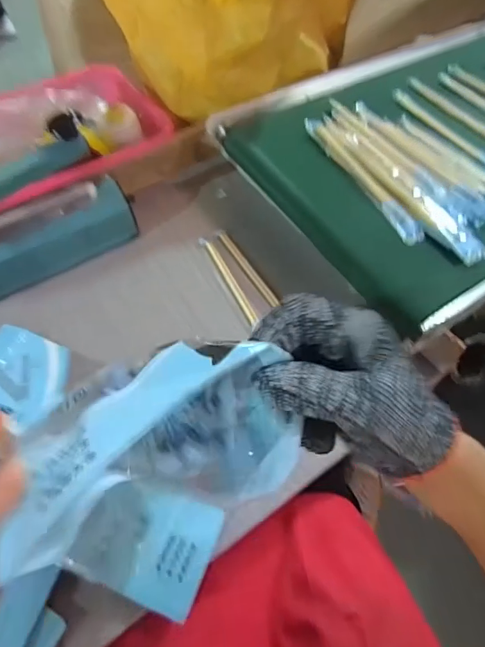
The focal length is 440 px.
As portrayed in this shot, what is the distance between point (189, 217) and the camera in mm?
663

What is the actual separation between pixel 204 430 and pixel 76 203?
1.443 ft

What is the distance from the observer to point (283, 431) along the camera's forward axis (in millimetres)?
226

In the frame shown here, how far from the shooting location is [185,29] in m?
0.585

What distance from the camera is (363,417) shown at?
211 mm

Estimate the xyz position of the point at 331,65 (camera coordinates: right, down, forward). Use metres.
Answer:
(0.149, -0.432, 0.694)

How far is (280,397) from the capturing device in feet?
0.733

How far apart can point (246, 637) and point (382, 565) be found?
16.5 cm

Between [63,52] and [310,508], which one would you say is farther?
[63,52]

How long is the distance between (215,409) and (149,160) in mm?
510

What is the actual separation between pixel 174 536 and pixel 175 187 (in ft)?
1.635

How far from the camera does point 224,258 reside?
2.041 feet

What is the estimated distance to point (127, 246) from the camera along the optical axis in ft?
2.079

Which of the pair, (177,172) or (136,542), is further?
(177,172)

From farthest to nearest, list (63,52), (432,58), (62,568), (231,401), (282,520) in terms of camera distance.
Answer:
(63,52)
(432,58)
(282,520)
(62,568)
(231,401)

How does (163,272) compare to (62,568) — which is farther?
(163,272)

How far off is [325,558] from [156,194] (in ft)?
1.800

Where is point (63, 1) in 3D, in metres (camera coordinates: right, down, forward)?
(-0.426, -0.764, 0.986)

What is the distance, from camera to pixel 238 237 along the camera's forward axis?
2.089 feet

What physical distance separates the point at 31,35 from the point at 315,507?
221.3cm

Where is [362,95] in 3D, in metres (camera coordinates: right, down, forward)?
(0.180, -0.344, 0.628)

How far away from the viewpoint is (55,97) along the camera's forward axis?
0.676 m

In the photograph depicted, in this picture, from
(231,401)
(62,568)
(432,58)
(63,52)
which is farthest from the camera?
(63,52)
